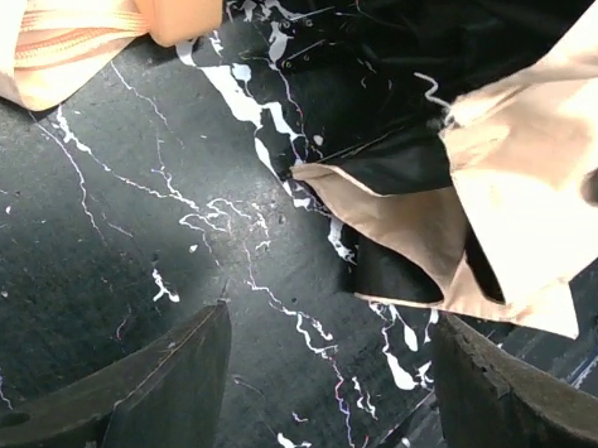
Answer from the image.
Question: Using clock directions with 12 straight ahead, is the fabric at pixel (535,129) nearer 3 o'clock or 9 o'clock for someone in front of the camera facing it?
Answer: 9 o'clock

Question: In a right-to-left scan of the image, is the fabric at pixel (535,129) met after or before the midpoint?
Answer: before

